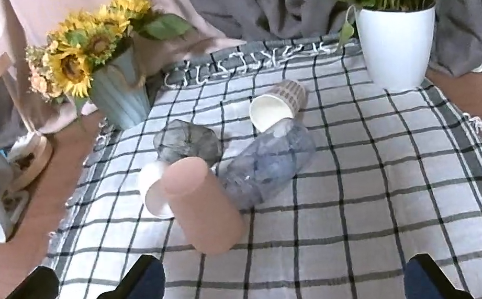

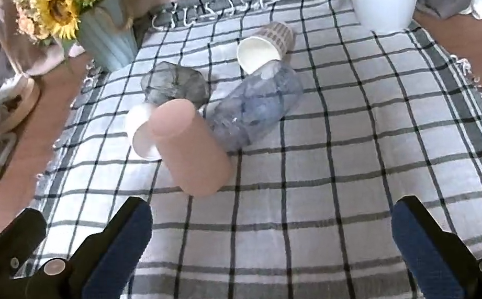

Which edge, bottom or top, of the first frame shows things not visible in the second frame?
Top.
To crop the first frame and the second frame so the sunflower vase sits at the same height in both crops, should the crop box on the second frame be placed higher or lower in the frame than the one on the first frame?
Higher.
